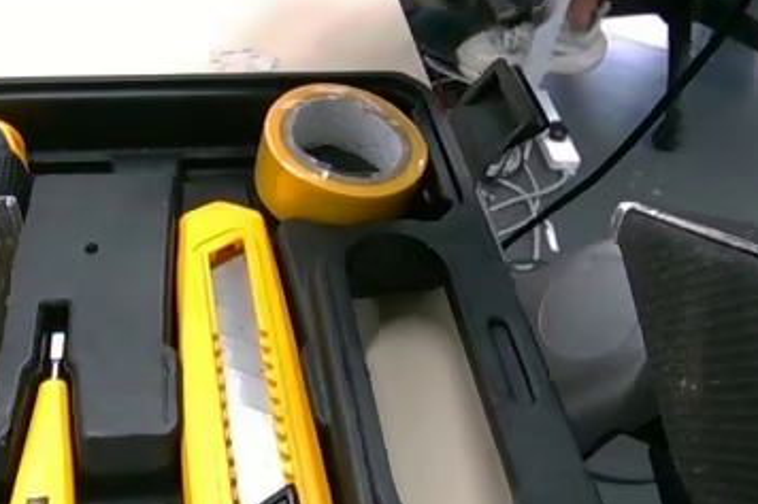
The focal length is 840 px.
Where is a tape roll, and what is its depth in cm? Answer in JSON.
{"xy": [341, 156], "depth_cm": 24.6}
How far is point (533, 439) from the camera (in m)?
0.182
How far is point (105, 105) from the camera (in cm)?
24.9
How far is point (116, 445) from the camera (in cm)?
18.1
